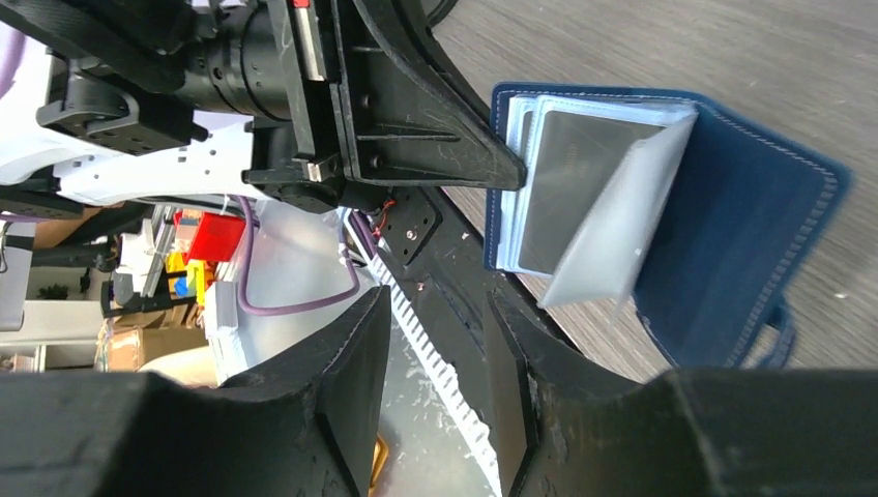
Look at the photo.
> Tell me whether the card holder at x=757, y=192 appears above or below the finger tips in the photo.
The card holder at x=757, y=192 appears above the finger tips in the photo.
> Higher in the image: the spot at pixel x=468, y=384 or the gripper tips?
In the image, the gripper tips appear higher than the spot at pixel x=468, y=384.
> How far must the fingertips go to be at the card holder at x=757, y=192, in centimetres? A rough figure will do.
It's 11 centimetres.
